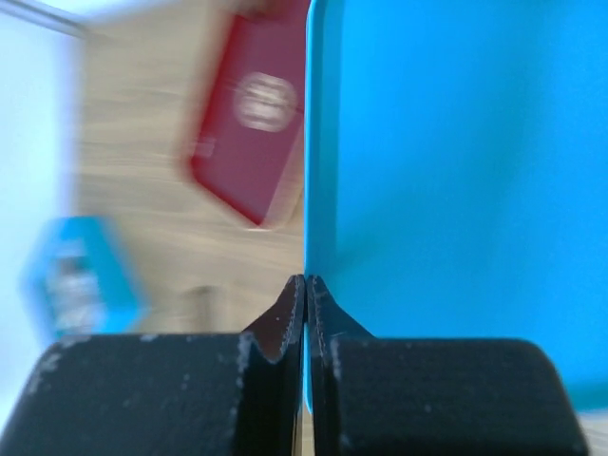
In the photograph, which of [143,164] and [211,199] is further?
[143,164]

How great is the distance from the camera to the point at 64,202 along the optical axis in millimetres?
692

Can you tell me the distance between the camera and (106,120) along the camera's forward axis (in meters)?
0.609

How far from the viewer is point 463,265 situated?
0.536ft

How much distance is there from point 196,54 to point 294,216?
0.261m

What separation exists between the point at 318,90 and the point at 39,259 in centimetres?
72.0

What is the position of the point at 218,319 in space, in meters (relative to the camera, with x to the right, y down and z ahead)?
(-0.114, 0.123, 0.479)

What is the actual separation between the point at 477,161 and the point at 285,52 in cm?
30.6

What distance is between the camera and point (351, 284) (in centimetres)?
16.6

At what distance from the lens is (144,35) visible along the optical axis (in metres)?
0.544

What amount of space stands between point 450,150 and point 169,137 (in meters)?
0.452

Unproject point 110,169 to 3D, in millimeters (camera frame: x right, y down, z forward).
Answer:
(-324, -90, 609)

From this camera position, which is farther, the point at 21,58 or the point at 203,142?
the point at 21,58

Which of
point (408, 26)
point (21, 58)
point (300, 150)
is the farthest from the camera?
point (21, 58)

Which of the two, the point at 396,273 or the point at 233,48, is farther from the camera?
the point at 233,48

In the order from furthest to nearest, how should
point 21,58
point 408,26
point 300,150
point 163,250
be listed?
point 21,58, point 163,250, point 300,150, point 408,26

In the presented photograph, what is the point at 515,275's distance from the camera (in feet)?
0.539

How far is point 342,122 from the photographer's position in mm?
160

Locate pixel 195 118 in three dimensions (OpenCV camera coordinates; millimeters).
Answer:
(-146, -138, 485)

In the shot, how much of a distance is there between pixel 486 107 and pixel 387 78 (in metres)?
0.043

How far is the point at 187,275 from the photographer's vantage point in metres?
0.510

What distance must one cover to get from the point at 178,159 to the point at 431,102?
0.425 m

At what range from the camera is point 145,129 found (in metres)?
0.550
